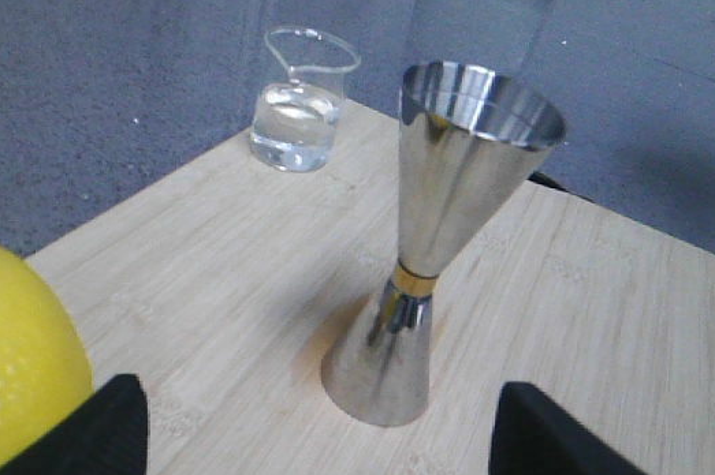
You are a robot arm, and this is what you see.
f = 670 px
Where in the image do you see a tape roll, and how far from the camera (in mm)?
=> no tape roll in this image
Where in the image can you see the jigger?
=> (435, 240)
